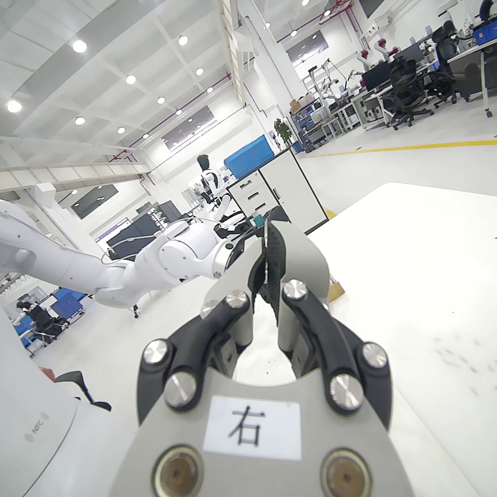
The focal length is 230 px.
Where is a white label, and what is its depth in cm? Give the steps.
Pixel: (241, 427)
Edge pixels: (207, 423), (300, 432)
Apparent size = sqrt((300 - 207)^2 + (432 - 423)^2) = 93 px
Actual size ≈ 2.2 cm
Distance = focal length * actual size / apparent size = 230 * 2.2 / 93 = 5.4 cm
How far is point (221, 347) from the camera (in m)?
0.08
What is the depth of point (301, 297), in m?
0.08
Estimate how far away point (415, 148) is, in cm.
280.3
